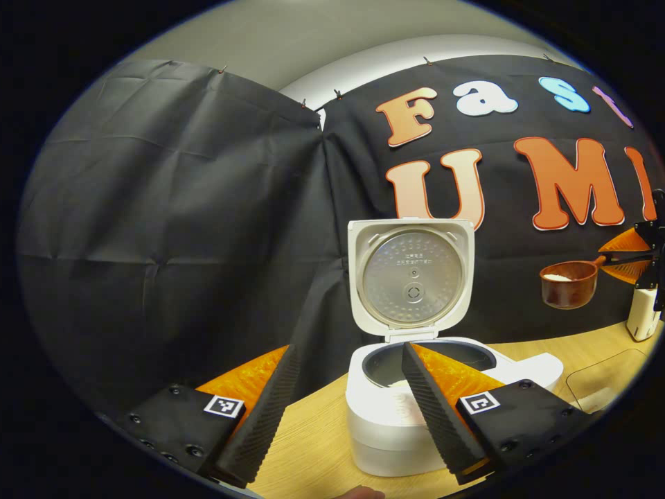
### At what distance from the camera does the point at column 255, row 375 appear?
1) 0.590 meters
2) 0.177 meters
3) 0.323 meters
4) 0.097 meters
4) 0.097 meters

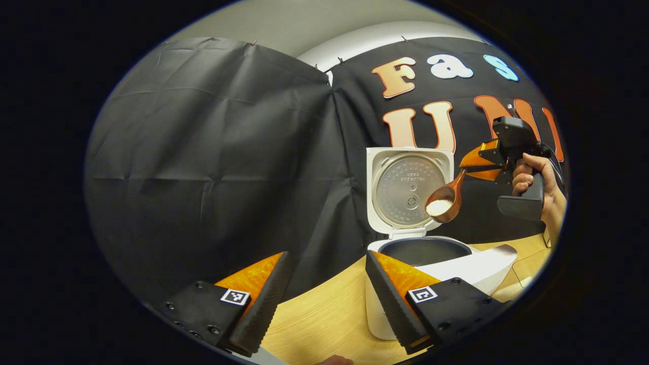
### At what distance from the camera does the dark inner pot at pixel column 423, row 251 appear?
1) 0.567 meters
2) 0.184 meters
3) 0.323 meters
3) 0.323 meters

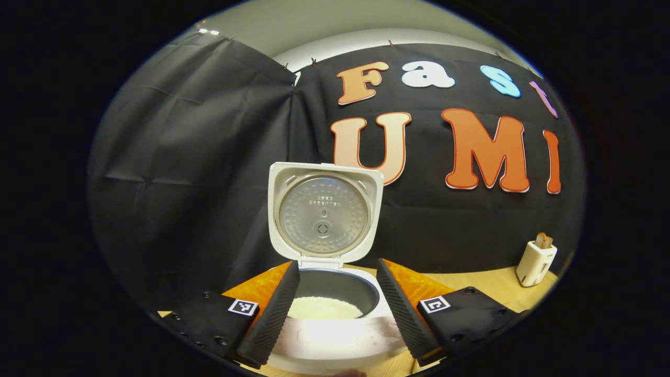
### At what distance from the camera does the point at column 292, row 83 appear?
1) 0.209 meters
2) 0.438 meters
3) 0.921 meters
3) 0.921 meters

